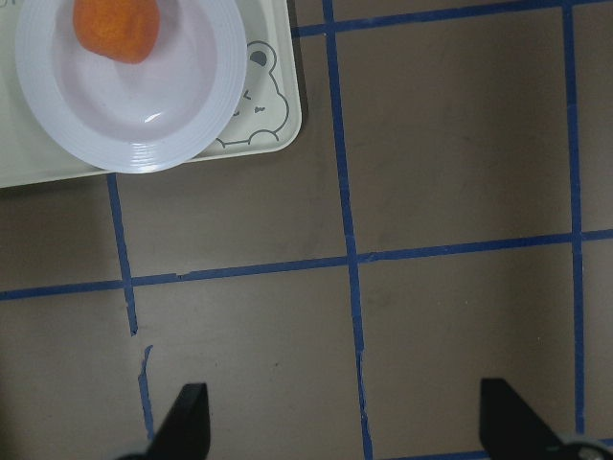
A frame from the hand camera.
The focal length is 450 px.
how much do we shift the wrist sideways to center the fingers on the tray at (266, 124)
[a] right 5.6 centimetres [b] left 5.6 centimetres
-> b
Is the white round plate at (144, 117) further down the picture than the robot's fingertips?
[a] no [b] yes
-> a
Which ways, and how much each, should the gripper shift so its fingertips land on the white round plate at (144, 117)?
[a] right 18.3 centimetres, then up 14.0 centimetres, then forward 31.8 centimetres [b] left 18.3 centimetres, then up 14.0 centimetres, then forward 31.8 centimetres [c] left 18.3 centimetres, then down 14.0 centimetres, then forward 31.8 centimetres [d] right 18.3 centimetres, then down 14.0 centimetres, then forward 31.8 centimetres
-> b
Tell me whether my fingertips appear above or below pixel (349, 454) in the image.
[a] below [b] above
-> b
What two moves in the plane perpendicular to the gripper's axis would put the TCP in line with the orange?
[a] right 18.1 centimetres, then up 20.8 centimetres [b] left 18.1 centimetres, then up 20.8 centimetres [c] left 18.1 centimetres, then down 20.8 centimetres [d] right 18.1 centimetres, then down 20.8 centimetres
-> b
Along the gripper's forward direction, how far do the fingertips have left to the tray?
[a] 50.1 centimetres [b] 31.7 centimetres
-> b
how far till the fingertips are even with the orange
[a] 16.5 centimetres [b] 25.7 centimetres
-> b
